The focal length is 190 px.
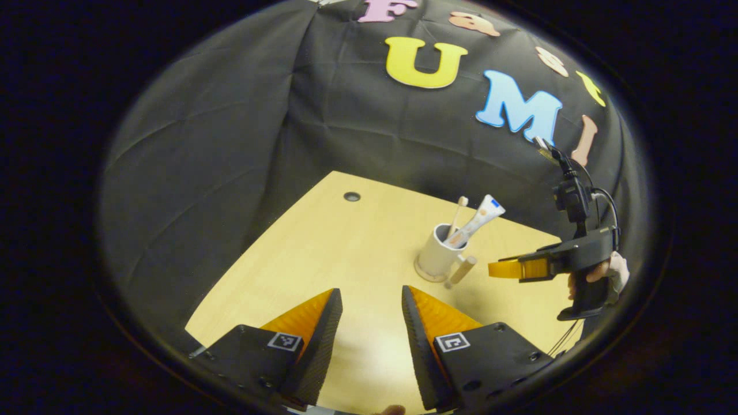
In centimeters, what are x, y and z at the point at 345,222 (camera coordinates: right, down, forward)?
(-6.8, 4.0, 49.8)

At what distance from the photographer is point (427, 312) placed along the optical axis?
10.1cm

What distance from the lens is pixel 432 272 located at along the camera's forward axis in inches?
14.63

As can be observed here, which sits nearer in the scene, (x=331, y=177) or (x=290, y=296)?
(x=290, y=296)

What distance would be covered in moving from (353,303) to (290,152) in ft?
3.29

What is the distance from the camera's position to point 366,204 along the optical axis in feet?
1.92

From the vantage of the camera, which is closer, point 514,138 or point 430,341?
point 430,341

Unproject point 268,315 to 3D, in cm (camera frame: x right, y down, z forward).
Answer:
(-18.6, 22.2, 24.5)

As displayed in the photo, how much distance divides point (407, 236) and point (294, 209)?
1.118 ft

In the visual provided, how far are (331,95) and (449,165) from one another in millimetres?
700

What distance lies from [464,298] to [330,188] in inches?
22.29

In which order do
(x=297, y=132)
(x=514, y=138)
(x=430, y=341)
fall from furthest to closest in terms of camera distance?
(x=297, y=132) > (x=514, y=138) > (x=430, y=341)

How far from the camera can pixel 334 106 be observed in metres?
0.77

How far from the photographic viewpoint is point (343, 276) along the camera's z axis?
1.165ft

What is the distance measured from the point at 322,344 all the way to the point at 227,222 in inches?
37.25

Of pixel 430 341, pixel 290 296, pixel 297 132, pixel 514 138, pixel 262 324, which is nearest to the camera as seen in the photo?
pixel 430 341

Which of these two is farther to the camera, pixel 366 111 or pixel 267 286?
pixel 366 111

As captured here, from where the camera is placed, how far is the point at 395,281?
36.0 centimetres

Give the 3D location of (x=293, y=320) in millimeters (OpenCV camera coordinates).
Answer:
(-49, 80, 89)

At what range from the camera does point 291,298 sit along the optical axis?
290 mm

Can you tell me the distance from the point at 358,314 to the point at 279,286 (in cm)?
16.7

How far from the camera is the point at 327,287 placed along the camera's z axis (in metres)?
0.33

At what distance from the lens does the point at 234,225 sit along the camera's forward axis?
2.514 feet
